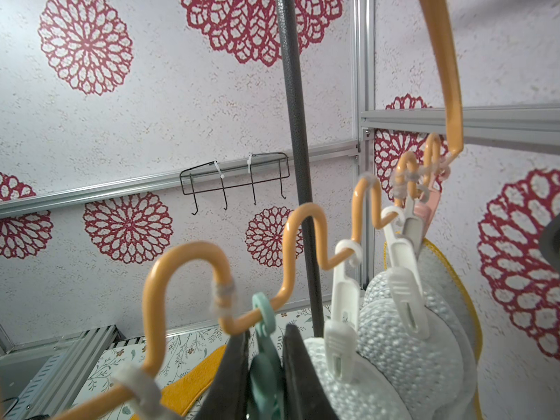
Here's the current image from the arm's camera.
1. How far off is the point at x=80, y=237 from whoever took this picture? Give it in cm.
Depth: 55.8 cm.
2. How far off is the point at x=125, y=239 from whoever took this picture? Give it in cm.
Depth: 57.8 cm.
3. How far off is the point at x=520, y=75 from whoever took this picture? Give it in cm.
Depth: 26.3 cm.
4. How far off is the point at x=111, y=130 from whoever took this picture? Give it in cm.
Depth: 49.2 cm.
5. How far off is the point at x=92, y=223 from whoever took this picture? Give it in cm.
Depth: 55.1 cm.
